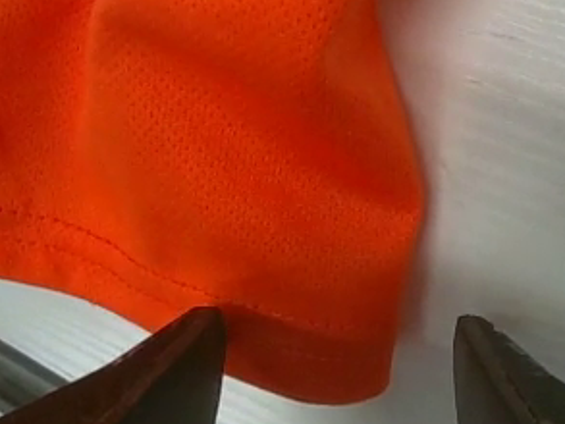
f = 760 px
[INFO] distance from the spot at [220, 332] to the spot at [303, 16] (m): 0.066
[INFO] camera depth of the spot at [529, 26] (m): 0.120
[INFO] farther from camera (the spot at [303, 16] vs the spot at [220, 332]): spot at [220, 332]
[INFO] distance camera to the spot at [110, 326] (m): 0.219
[INFO] d(the spot at [390, 345], the spot at [253, 110]) (m): 0.055
[INFO] the spot at [390, 345] z distance from camera (m): 0.153
[INFO] sensor-to-spot at [253, 110] distance (m): 0.136
